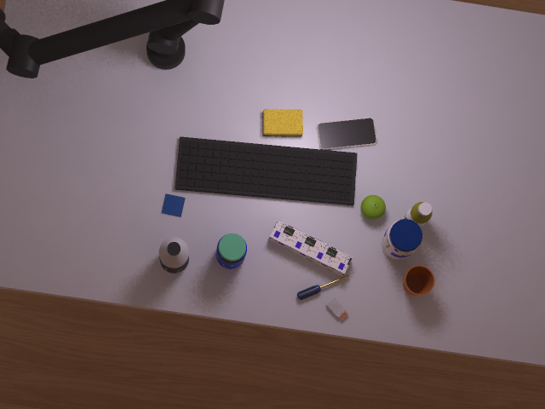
**Question:** Depth to the box at pixel (310, 248), please. Report lengths in m.
**Answer:** 2.78 meters

**Question:** What's the z-distance of pixel (206, 187) from the camera (m)?
**Answer:** 2.81 meters

**Question:** the depth at the screwdriver at pixel (316, 289) (m)?
**Answer:** 2.78 meters

**Question:** I'd like to know the distance between the screwdriver at pixel (316, 289) and the box at pixel (310, 248). Report lengths in m.
**Answer:** 0.10 meters

**Question:** From the camera's viewpoint, is the keyboard at pixel (266, 170) closer in than pixel (0, 4)?
**Answer:** yes

**Question:** Taking depth into account, what's the distance between the tile at pixel (173, 205) and the keyboard at pixel (266, 170) (m)?
**Answer:** 0.24 meters

